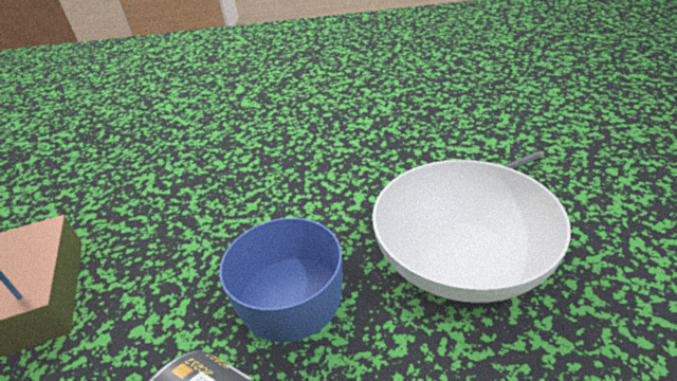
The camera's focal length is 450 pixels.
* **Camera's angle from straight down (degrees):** 52
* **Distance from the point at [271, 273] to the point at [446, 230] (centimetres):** 16.5
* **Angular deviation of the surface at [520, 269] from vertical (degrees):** 58
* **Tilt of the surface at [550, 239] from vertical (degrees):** 35
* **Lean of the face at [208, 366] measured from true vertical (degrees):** 50
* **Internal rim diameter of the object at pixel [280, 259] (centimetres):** 9.3
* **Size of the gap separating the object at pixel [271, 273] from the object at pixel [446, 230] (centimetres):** 3.0
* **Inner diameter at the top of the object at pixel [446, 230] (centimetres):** 14.9
